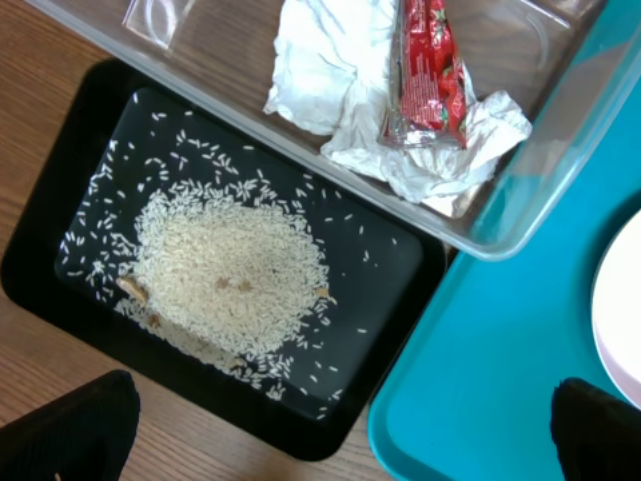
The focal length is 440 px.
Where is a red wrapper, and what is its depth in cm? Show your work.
Pixel: (423, 124)
Opposite edges: (392, 72), (464, 74)
Size in the image = √((464 - 392)² + (74 - 72)²) = 72 px
True size ≈ 4.4 cm
Depth = focal length · true size / size in the image = 440 · 4.4 / 72 = 26.9 cm
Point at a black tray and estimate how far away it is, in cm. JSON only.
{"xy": [290, 429], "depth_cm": 33.0}
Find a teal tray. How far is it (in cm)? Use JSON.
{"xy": [501, 338], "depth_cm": 32.4}
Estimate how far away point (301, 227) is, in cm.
32.1
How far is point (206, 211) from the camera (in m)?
0.32
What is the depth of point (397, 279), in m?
0.33
